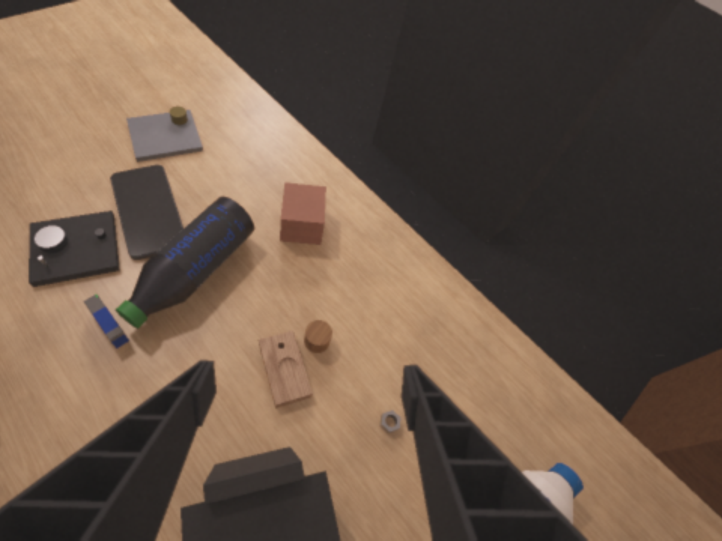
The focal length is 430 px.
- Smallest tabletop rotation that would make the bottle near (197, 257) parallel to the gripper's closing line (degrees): 59
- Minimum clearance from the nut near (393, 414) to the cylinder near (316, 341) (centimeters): 9.2
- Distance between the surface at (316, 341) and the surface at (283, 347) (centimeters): 4.0
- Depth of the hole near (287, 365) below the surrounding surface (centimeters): 0.4
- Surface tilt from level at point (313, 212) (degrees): 0
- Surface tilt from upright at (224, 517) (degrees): 90
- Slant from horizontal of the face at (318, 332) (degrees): 0
